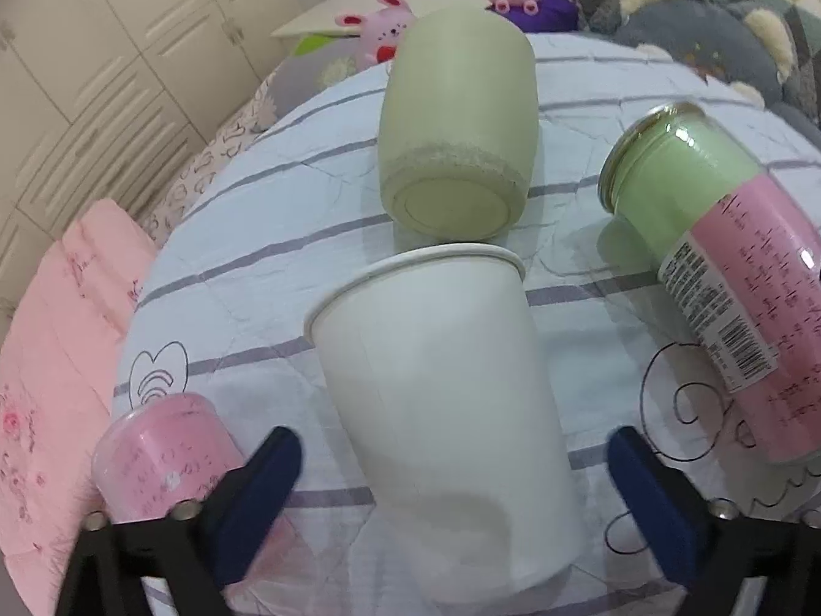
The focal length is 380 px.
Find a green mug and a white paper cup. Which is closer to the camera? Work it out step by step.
Green mug: pixel (457, 128), depth ≈ 12.3 cm
White paper cup: pixel (448, 422), depth ≈ 8.6 cm
Compare the depths: 8.6 < 12.3
Answer: white paper cup
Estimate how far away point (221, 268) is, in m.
0.190
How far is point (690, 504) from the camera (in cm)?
6.7
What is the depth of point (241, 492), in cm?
7.3
